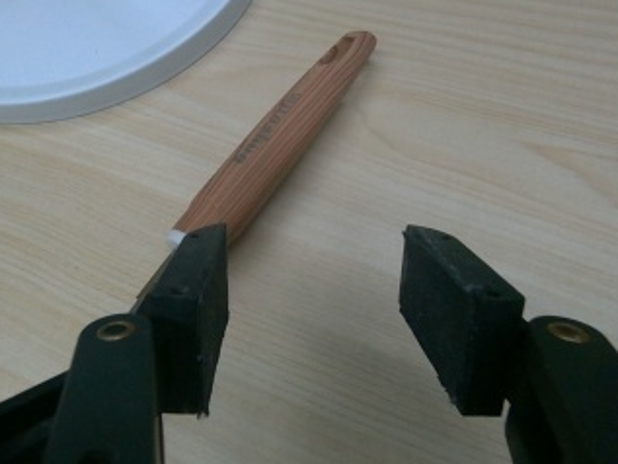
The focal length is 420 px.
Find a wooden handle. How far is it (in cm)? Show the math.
Location: (232, 195)
Edges: (261, 121), (301, 154)
Apparent size = √((301 − 261)² + (154 − 121)²) = 52 px
True size ≈ 1.9 cm
Distance from the camera = focal length × true size ÷ apparent size = 420 × 1.9 ÷ 52 = 15.3 cm
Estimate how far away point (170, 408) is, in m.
0.074
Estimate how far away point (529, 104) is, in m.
0.170
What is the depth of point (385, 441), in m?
0.125
